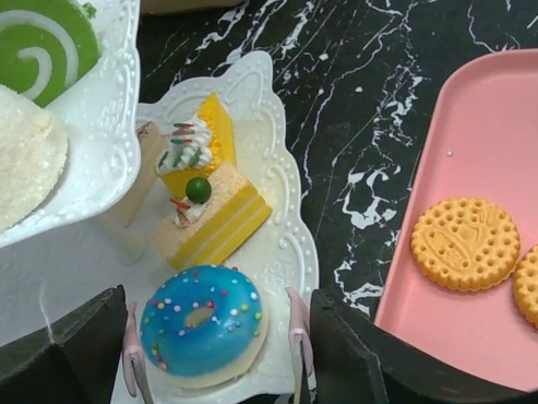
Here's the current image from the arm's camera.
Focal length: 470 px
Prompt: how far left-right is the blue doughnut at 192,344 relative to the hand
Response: Left 14mm

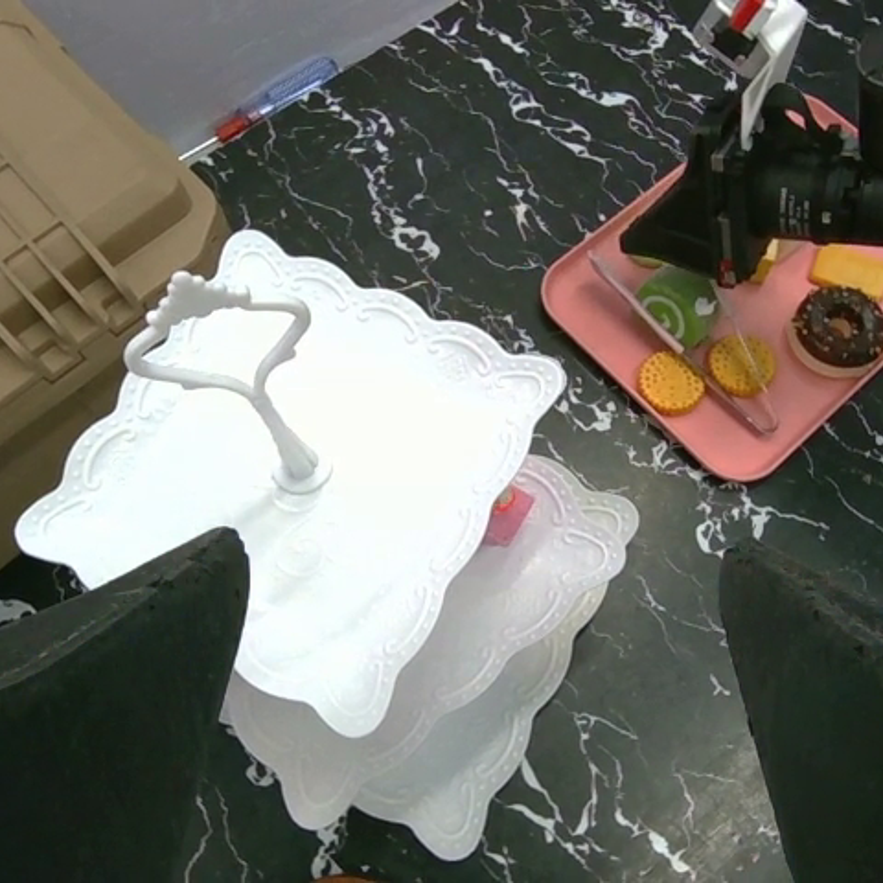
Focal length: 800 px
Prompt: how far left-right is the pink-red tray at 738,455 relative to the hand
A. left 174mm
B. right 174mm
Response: B.

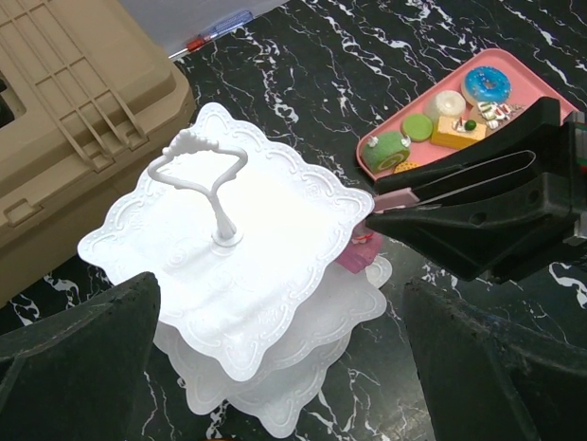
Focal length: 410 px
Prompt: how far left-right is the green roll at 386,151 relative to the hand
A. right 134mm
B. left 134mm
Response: A.

